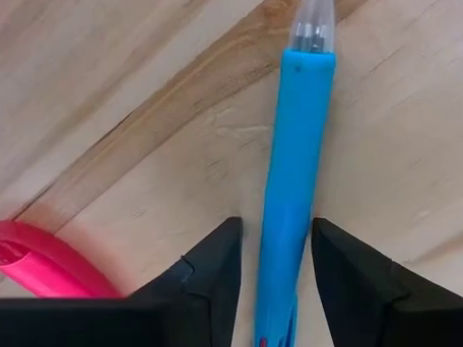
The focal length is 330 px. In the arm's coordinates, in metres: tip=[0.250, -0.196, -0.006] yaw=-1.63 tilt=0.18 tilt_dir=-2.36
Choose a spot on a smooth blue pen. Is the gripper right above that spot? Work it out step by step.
Smooth blue pen: at (293, 186)
Spot straight below the gripper: (280, 235)
Error right in the picture ≈ 0.000 m
Error up in the picture ≈ 0.025 m
Picture right, in the arm's axes = (cos(yaw), sin(yaw)) = (cos(-1.63), sin(-1.63)) = (-0.059, -0.998)
Picture up, in the arm's axes = (-sin(yaw), cos(yaw)) = (0.998, -0.059)
Move = error right · picture right + error up · picture up = 0.000 · (-0.059, -0.998) + 0.025 · (0.998, -0.059) = (0.025, -0.001) m
Target = tip + move = (0.250, -0.196) + (0.025, -0.001) = (0.275, -0.197) m
Distance to move = √(0.025² + (-0.001)²) = 0.025 m
Lined up (within 0.02 m)? 0.025 ≥ 0.02, so no
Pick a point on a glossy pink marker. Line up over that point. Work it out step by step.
Glossy pink marker: at (35, 262)
Spot straight below the gripper: (280, 235)
Error right in the picture ≈ -0.075 m
Error up in the picture ≈ 0.002 m
Picture right, in the arm's axes = (cos(yaw), sin(yaw)) = (cos(-1.63), sin(-1.63)) = (-0.059, -0.998)
Picture up, in the arm's axes = (-sin(yaw), cos(yaw)) = (0.998, -0.059)
Move = error right · picture right + error up · picture up = -0.075 · (-0.059, -0.998) + 0.002 · (0.998, -0.059) = (0.006, 0.075) m
Target = tip + move = (0.250, -0.196) + (0.006, 0.075) = (0.256, -0.121) m
Distance to move = √(0.006² + 0.075²) = 0.075 m
Lined up to begin with (within 0.02 m)? 0.075 ≥ 0.02, so no
